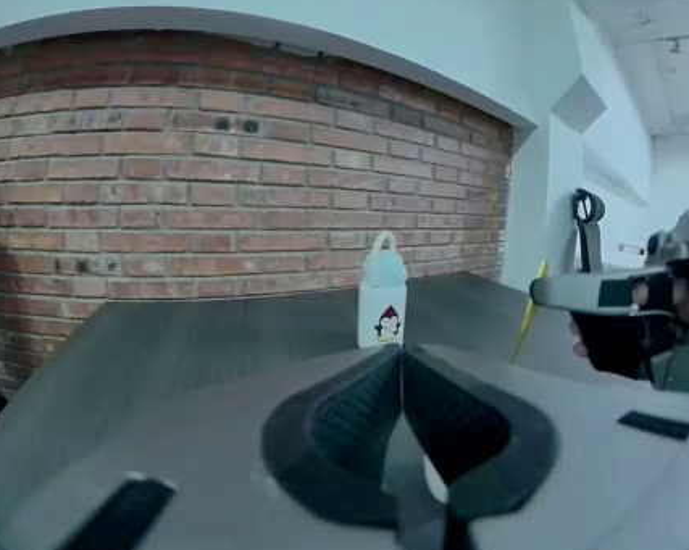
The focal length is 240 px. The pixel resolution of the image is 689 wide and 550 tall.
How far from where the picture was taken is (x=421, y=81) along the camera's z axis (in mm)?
566

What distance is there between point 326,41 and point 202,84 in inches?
12.81

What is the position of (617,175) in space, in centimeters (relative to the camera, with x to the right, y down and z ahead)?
(232.7, -76.9, 116.0)

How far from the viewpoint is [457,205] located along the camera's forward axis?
2.667ft

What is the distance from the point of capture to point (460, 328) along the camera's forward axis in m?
0.510

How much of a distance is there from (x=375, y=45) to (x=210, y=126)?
452 millimetres

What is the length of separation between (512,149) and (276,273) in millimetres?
1099

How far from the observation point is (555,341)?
40.8 centimetres

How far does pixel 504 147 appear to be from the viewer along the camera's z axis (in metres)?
0.817

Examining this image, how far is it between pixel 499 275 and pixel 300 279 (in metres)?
0.896

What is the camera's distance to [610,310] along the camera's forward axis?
10.4 cm

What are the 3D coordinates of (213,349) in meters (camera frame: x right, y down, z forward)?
(-0.239, 0.139, 0.443)

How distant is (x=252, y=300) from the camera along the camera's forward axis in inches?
25.55

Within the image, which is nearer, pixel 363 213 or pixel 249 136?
pixel 249 136

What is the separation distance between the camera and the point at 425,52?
470 millimetres

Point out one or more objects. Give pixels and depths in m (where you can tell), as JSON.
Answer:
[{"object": "brick wall", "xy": [212, 168], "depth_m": 0.546}, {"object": "cup", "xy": [433, 471]}, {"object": "bottle", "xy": [383, 297], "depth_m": 0.405}, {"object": "spoon", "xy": [528, 316]}]

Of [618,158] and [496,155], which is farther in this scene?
[618,158]

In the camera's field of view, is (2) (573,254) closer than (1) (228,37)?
No
